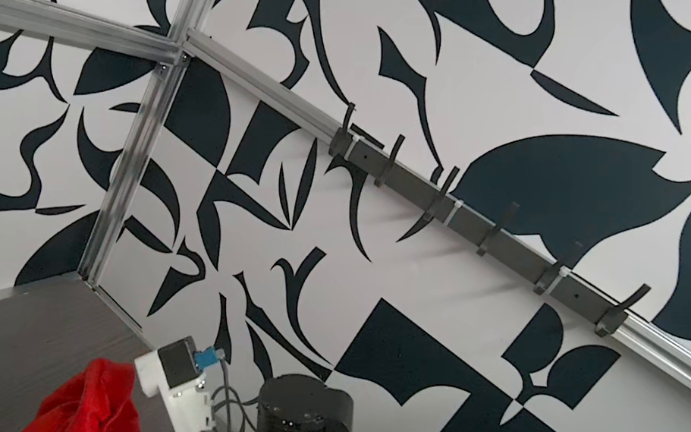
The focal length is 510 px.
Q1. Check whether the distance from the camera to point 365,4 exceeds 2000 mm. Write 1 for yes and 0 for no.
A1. 0

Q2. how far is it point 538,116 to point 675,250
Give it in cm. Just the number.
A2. 20.4

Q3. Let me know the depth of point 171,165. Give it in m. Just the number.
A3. 0.845

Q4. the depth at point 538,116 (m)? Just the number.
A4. 0.678

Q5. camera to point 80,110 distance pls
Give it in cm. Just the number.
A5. 70.8

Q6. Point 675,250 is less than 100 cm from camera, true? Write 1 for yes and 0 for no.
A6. 1

